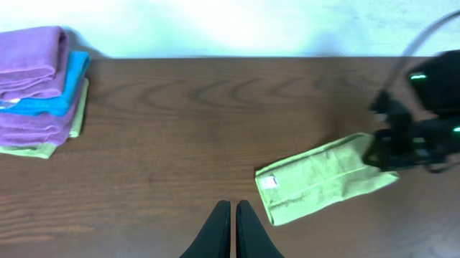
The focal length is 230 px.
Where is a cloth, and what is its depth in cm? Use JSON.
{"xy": [321, 176], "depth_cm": 52.3}
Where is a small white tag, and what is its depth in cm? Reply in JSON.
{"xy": [269, 183], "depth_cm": 49.2}
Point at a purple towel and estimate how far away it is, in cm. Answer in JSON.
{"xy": [34, 47], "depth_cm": 36.4}
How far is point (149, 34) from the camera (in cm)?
50.9
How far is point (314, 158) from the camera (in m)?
0.529
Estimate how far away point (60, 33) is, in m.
0.414
